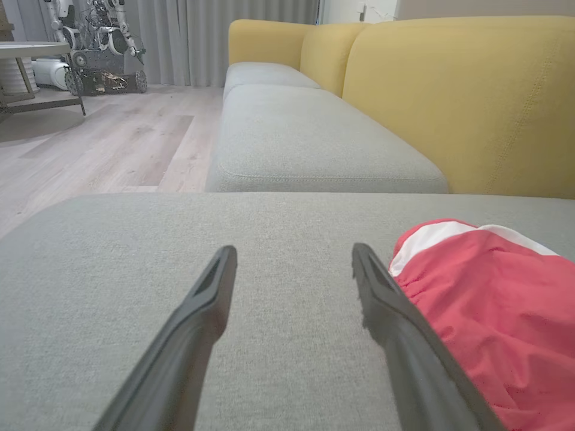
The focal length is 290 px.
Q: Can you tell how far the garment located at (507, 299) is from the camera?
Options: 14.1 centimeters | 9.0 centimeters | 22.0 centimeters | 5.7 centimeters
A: 22.0 centimeters
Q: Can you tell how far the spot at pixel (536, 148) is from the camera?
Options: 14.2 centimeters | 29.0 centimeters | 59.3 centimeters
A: 59.3 centimeters
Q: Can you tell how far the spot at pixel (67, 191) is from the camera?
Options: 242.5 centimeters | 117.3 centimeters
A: 117.3 centimeters
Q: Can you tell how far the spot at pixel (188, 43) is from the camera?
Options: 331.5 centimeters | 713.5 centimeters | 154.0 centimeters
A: 331.5 centimeters
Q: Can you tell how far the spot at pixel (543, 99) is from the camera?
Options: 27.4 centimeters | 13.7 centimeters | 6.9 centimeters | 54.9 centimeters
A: 54.9 centimeters
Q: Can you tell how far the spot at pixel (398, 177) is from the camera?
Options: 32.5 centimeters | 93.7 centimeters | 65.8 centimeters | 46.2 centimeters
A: 65.8 centimeters
